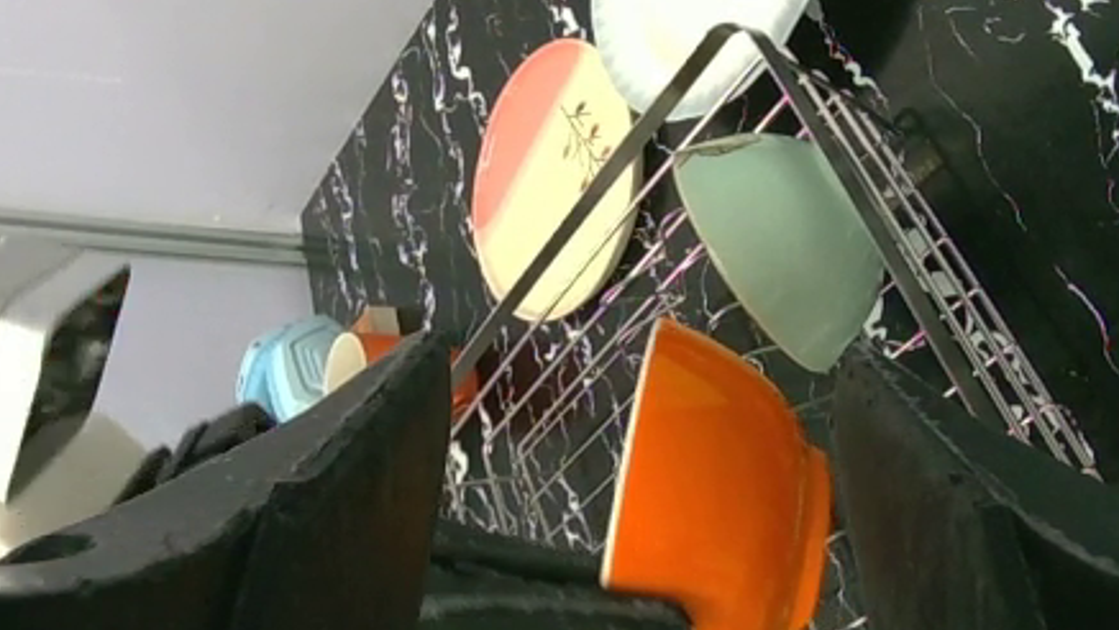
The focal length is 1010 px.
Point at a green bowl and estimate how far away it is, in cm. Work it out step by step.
Location: (784, 242)
Edge pixels: (725, 279), (850, 204)
Size in pixels = sqrt((850 - 725)^2 + (279 - 204)^2) = 146 px
True size: about 6.2 cm
Depth = focal length * true size / size in pixels = 1010 * 6.2 / 146 = 42.9 cm
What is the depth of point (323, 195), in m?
1.12
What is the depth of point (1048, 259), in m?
0.44
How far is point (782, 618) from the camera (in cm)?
26.2
